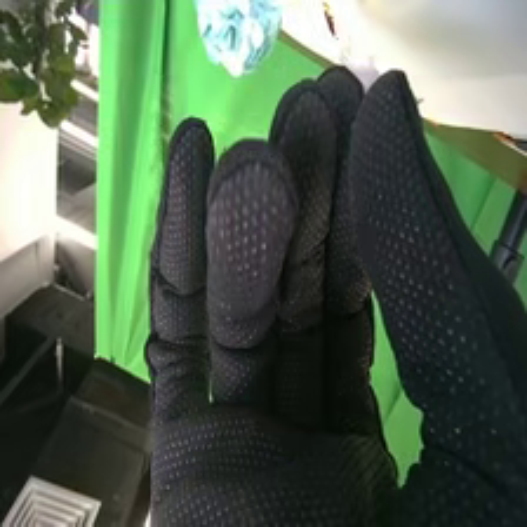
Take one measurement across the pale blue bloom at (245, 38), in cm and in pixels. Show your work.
Real size ≈ 3.7 cm
Opposite edges: (203, 38), (274, 38)
Size in pixels = 274 - 203 = 71 px
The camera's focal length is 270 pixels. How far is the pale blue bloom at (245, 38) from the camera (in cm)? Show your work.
Depth = focal length * real size / size in pixels = 270 * 3.7 / 71 = 14.1 cm
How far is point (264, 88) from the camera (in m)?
1.06
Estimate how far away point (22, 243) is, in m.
2.76
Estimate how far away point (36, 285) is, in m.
2.94
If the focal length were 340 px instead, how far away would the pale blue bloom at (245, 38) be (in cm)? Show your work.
Depth = focal length * real size / size in pixels = 340 * 3.7 / 71 = 17.7 cm
